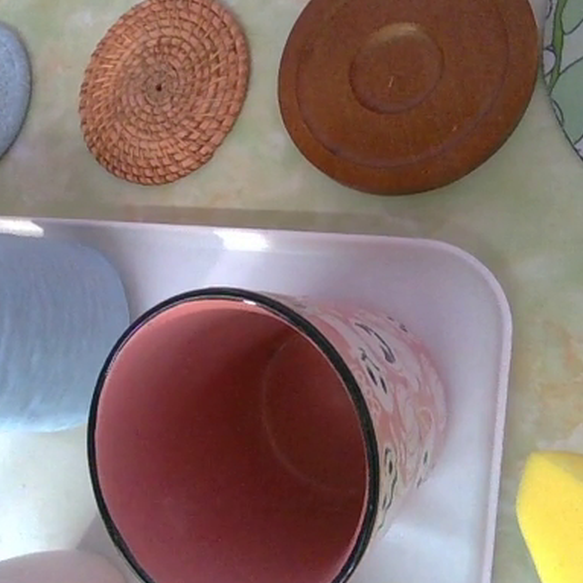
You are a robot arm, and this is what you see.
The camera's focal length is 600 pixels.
**Which way would a fan aimed from the light-blue cup near (0, 328) at the pink cup near (267, 426) push the air, right or left as seen by the camera?**
Right.

**Counting pixel columns from the left edge, does the pink cup near (267, 426) sit in a lower-numbered column than the light-blue cup near (0, 328)?**
No.

**If paint floods the photo upward from the bottom, does the pink cup near (267, 426) stay clear of it longer than the light-blue cup near (0, 328)?**
No.

**Scanning this photo from top to bottom, which do you reach first, the light-blue cup near (0, 328) or the pink cup near (267, 426)?**
The light-blue cup.

